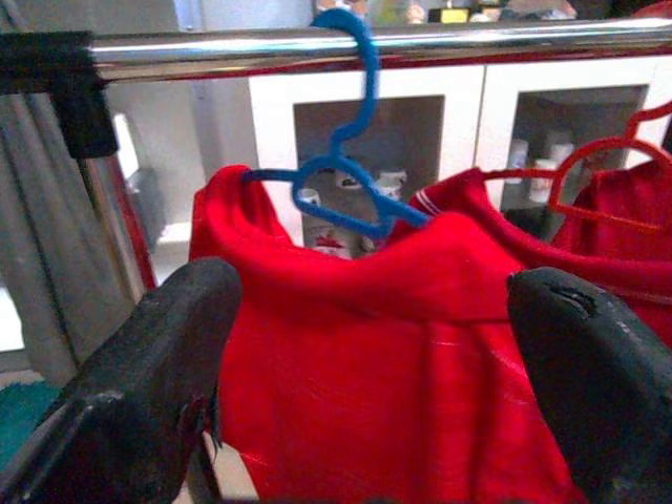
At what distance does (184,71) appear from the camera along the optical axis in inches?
6.95

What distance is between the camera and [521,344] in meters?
0.095

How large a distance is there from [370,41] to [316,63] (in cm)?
2.5

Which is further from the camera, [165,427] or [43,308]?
[43,308]

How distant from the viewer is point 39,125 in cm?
72.5

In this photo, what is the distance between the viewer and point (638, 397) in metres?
0.060

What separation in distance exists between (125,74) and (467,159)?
0.610 meters

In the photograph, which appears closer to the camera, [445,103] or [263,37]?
[263,37]

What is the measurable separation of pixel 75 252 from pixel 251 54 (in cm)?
80.1

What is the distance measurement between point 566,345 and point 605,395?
0.47 inches

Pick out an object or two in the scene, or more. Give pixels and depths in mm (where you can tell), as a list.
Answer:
- red shirt (410, 356): 216 mm
- blue hanger (371, 86)

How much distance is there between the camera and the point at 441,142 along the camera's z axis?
677mm

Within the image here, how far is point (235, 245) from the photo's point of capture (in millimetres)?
237

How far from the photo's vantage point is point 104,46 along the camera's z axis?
0.547 feet

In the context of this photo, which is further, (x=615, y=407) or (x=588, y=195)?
(x=588, y=195)

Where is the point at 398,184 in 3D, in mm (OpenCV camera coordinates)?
(118, -132, 821)

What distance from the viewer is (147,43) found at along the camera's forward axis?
170mm

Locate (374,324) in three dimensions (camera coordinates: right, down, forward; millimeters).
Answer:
(19, 37, 220)
